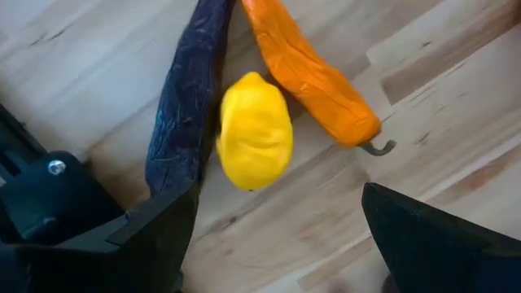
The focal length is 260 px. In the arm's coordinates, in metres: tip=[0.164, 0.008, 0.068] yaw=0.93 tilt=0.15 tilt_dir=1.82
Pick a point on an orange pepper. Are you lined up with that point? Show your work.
Orange pepper: at (313, 77)
Going straight down, the gripper lands at: (273, 165)
Error right in the image ≈ 0.026 m
Error up in the image ≈ 0.049 m
Image right, in the arm's axes = (cos(yaw), sin(yaw)) = (cos(0.93), sin(0.93)) = (0.598, 0.802)
Image up, in the arm's axes = (-sin(yaw), cos(yaw)) = (-0.802, 0.598)
Move = error right * image right + error up * image up = 0.026 * (0.598, 0.802) + 0.049 * (-0.802, 0.598) = (-0.024, 0.050) m
New position = tip + move = (0.164, 0.008) + (-0.024, 0.050) = (0.140, 0.058) m
Distance to move = sqrt((-0.024)^2 + 0.050^2) = 0.055 m
Lined up (within 0.02 m)? 0.055 >= 0.02, so no
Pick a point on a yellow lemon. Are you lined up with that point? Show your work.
Yellow lemon: at (254, 141)
Going straight down, the gripper lands at: (273, 165)
Error right in the image ≈ -0.011 m
Error up in the image ≈ 0.014 m
Image right, in the arm's axes = (cos(yaw), sin(yaw)) = (cos(0.93), sin(0.93)) = (0.598, 0.802)
Image up, in the arm's axes = (-sin(yaw), cos(yaw)) = (-0.802, 0.598)
Move = error right * image right + error up * image up = -0.011 * (0.598, 0.802) + 0.014 * (-0.802, 0.598) = (-0.018, 0.000) m
New position = tip + move = (0.164, 0.008) + (-0.018, 0.000) = (0.146, 0.008) m
Distance to move = sqrt((-0.018)^2 + 0.000^2) = 0.018 m
Lined up (within 0.02 m)? 0.018 < 0.02, so yes
